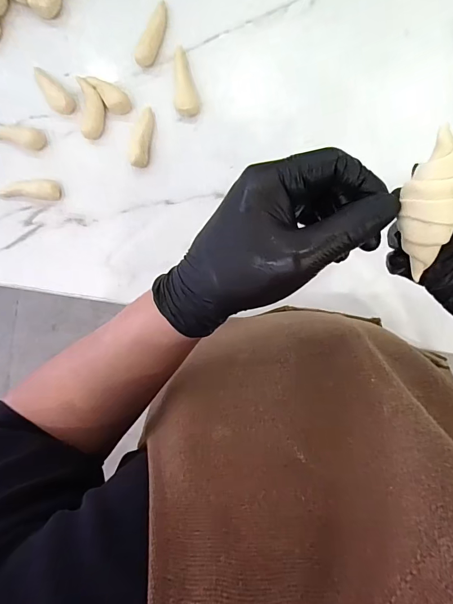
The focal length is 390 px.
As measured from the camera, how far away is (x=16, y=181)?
1.793ft

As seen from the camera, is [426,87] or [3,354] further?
[3,354]

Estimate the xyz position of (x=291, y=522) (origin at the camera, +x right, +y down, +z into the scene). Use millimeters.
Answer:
(28, 96, 168)

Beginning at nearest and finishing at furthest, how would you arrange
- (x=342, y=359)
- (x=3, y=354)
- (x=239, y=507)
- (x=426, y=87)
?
(x=239, y=507) → (x=342, y=359) → (x=426, y=87) → (x=3, y=354)

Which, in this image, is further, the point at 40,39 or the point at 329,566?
the point at 40,39

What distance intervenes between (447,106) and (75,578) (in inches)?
23.58

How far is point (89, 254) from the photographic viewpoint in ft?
1.812

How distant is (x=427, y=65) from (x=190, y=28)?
319 mm

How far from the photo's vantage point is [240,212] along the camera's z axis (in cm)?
21.8

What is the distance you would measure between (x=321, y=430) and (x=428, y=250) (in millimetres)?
117

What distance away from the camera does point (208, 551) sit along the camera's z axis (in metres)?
0.154

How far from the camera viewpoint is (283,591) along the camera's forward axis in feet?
0.473

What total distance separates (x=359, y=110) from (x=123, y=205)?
343 millimetres

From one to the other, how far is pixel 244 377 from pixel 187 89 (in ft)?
1.384

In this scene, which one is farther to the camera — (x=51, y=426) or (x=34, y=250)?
(x=34, y=250)

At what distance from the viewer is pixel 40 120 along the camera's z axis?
0.556m

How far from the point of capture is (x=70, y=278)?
555 millimetres

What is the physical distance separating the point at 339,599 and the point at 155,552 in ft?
0.234

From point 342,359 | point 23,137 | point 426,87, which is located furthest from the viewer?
point 23,137

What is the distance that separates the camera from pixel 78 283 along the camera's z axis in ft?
1.818

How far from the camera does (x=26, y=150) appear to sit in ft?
1.805

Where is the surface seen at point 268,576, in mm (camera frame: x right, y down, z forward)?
(16, 105, 148)

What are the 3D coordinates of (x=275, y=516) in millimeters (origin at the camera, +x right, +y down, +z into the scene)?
(21, 94, 170)
